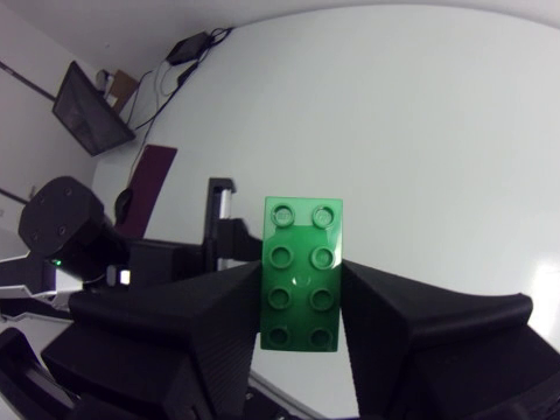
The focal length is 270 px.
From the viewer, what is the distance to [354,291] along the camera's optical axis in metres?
0.082

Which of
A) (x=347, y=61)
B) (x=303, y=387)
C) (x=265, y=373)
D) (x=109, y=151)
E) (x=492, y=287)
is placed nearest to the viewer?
(x=492, y=287)

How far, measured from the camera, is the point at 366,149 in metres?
0.406

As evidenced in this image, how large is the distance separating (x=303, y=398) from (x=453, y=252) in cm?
31.0

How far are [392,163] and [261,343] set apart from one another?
351 millimetres

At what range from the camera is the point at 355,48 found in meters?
0.487

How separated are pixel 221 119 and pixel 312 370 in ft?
1.954

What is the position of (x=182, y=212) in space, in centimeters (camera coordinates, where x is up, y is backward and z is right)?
(-0.9, -61.8, -23.7)

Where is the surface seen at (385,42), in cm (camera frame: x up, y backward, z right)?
(35.5, -44.9, 21.7)

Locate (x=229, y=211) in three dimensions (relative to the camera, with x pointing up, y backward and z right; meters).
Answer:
(-0.002, -0.208, -0.040)

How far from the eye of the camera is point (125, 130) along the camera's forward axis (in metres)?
0.789

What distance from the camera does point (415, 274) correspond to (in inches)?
12.36

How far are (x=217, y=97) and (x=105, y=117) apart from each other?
0.443m

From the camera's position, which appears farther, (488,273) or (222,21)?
(222,21)

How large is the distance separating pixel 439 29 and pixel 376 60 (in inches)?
6.67

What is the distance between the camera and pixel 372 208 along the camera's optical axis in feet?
1.229

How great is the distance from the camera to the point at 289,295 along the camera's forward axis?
0.328 feet

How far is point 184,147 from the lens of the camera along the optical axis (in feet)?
2.305

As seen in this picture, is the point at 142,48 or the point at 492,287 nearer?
the point at 492,287

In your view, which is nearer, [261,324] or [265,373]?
[261,324]

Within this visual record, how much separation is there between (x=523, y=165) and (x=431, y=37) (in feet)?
1.064

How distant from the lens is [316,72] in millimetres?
520

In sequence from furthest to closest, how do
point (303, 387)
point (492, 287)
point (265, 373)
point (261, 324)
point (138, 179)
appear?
point (138, 179)
point (265, 373)
point (303, 387)
point (492, 287)
point (261, 324)
